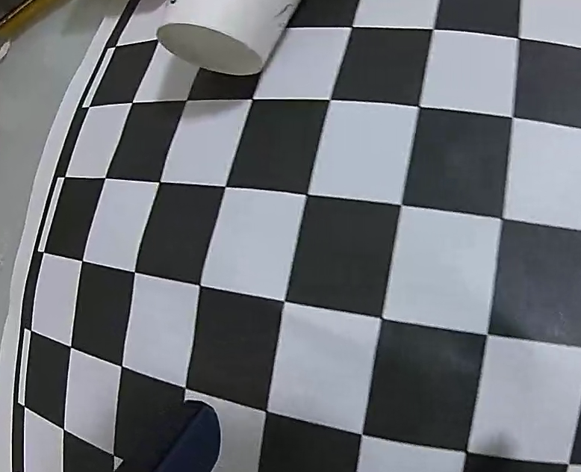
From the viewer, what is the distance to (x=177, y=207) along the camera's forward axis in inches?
8.45

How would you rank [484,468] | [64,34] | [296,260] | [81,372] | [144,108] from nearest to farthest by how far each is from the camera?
[484,468], [296,260], [81,372], [144,108], [64,34]

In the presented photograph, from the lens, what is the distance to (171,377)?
0.638 ft

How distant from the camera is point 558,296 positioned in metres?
0.147

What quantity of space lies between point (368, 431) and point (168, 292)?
0.106m

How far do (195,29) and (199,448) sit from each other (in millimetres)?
157

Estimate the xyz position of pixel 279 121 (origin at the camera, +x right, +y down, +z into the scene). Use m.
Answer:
(-0.006, -0.052, 0.207)

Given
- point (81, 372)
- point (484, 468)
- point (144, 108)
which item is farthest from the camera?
point (144, 108)

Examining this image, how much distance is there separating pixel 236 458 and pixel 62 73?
0.903 ft

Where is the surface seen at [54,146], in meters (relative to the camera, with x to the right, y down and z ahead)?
(-0.155, -0.058, 0.266)

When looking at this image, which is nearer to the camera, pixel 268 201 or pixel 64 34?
pixel 268 201

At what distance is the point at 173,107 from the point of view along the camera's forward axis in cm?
23.3

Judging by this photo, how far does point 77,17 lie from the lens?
30.6cm

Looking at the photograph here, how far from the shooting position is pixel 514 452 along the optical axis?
138mm

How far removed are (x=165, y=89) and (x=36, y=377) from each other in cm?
17.3

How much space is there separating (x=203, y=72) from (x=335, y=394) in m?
0.173

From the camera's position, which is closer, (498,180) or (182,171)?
(498,180)

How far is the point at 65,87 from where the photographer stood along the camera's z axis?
0.924 ft

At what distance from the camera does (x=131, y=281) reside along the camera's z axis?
8.45 inches

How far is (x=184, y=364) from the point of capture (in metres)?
0.193

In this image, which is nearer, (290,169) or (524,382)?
(524,382)

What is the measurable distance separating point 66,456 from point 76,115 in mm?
197

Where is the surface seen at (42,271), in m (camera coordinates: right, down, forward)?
(-0.148, 0.017, 0.243)
